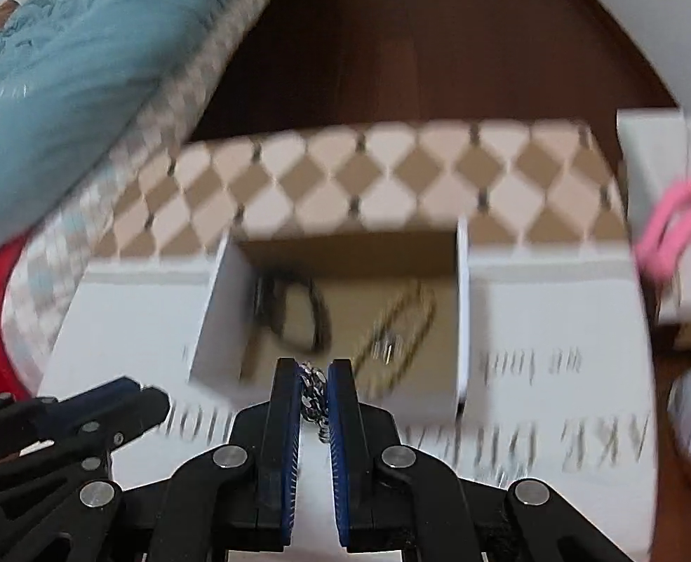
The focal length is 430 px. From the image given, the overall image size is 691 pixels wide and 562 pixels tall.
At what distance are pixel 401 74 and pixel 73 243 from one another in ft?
3.62

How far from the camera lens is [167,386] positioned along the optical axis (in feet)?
1.16

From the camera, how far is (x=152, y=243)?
44.6 cm

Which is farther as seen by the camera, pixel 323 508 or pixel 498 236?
pixel 498 236

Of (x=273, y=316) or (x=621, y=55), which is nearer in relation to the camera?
(x=273, y=316)

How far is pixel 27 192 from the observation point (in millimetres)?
425

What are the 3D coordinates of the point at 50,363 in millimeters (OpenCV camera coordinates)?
(-324, 97, 394)

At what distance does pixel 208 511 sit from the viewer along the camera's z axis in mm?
63

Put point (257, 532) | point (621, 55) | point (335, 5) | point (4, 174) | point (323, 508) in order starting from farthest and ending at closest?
point (335, 5), point (621, 55), point (4, 174), point (323, 508), point (257, 532)

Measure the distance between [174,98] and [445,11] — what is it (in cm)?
126.8

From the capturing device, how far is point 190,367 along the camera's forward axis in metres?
0.27

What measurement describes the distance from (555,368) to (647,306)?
49.3cm

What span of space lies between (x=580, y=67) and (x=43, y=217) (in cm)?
144.5

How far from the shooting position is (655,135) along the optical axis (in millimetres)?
646

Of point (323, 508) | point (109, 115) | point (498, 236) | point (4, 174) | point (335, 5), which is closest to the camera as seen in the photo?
point (323, 508)

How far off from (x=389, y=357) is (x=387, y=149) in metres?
0.22

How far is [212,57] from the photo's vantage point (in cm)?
70.2

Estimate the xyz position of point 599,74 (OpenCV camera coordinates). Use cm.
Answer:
(81.0, -62.6, 107.2)

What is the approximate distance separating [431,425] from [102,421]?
22.0 centimetres

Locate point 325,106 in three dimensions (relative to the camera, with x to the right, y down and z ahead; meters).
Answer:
(-0.056, -0.519, 1.222)

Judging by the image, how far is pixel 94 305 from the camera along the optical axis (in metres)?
0.42

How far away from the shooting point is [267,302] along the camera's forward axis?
1.142ft

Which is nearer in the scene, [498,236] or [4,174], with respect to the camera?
[498,236]
